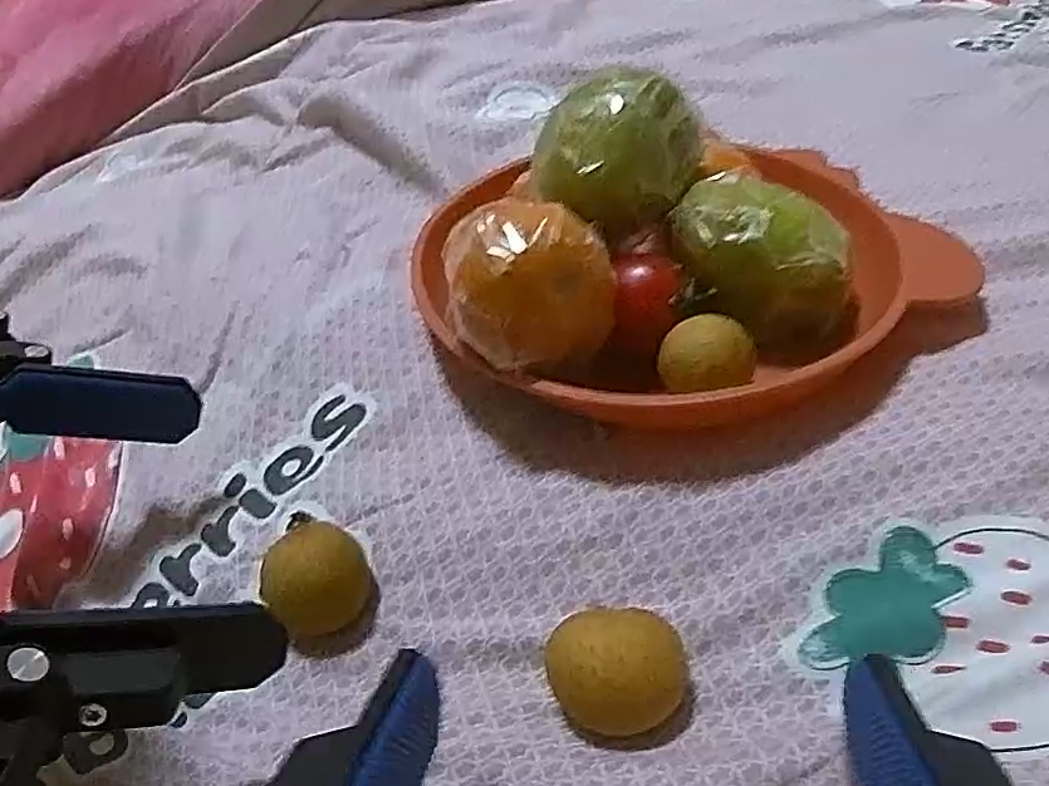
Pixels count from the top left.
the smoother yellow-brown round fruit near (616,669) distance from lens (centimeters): 13.7
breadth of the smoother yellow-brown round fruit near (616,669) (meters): 0.027
